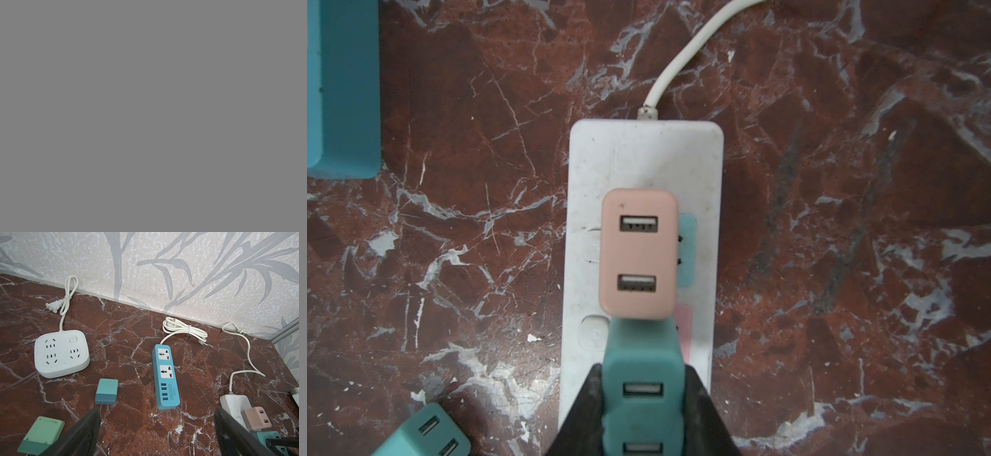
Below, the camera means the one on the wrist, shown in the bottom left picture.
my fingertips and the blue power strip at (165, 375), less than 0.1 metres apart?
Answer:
No
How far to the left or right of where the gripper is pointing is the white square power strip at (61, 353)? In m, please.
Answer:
Maybe 0.208 metres to the left.
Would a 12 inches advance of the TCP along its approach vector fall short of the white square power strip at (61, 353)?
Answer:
No
